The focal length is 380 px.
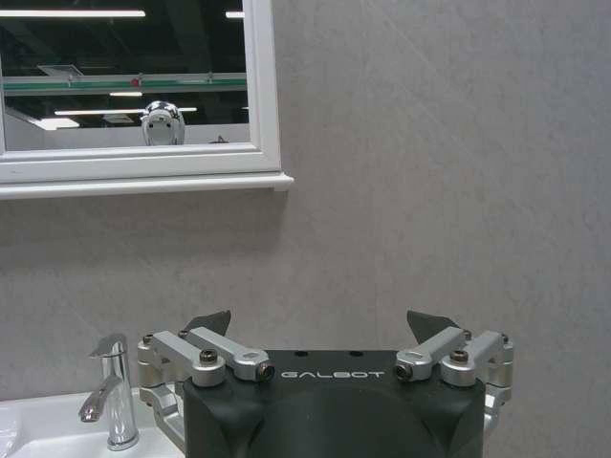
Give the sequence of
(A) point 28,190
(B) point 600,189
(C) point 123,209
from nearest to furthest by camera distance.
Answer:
(A) point 28,190 < (C) point 123,209 < (B) point 600,189

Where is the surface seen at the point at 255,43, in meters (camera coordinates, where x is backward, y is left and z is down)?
(-0.611, 0.082, -0.305)

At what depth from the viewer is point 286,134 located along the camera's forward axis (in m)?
0.73

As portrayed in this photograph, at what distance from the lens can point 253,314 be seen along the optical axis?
729 millimetres

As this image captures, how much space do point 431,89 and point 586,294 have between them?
1.816ft

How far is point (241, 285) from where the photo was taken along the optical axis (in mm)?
726

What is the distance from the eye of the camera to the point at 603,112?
2.641 feet

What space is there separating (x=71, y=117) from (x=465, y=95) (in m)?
0.74

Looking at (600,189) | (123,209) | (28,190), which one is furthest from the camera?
(600,189)

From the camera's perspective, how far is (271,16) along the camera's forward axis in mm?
613

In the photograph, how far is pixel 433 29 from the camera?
0.76m

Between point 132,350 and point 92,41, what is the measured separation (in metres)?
0.55

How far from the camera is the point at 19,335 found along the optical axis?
0.68m

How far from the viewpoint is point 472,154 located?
774 millimetres

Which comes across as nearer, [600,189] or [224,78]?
[224,78]

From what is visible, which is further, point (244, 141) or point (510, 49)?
point (510, 49)

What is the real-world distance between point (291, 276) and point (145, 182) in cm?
31.8

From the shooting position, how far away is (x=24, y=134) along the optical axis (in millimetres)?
600

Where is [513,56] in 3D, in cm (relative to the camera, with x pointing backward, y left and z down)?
(-78.2, -43.6, -36.1)

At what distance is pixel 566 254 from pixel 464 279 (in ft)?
0.78

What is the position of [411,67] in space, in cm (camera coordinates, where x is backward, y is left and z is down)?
(-75.7, -21.5, -32.8)

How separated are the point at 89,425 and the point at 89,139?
0.51 m

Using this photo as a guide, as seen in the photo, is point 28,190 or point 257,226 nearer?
point 28,190
